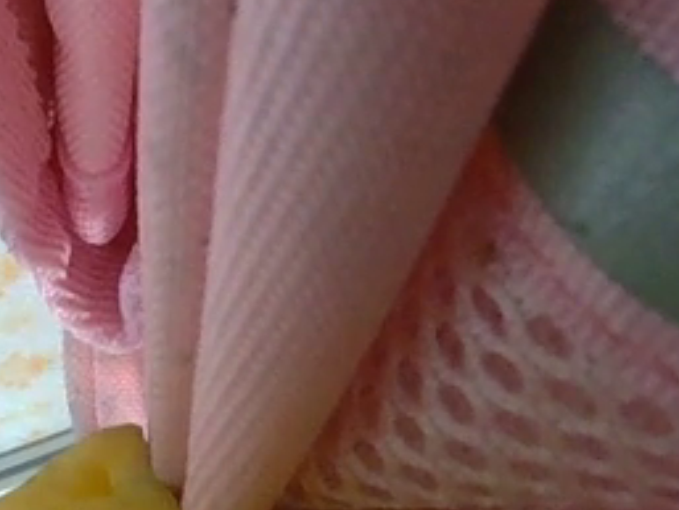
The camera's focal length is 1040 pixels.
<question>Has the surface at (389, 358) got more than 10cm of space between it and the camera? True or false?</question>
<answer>False.</answer>
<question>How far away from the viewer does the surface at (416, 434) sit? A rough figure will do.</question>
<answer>7cm.</answer>
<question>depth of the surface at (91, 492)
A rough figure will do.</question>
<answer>8cm.</answer>
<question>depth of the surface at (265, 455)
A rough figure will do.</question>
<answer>7cm.</answer>
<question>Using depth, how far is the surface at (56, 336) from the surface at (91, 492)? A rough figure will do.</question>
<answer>73cm.</answer>
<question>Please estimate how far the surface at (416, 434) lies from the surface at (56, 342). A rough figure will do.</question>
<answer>76cm.</answer>
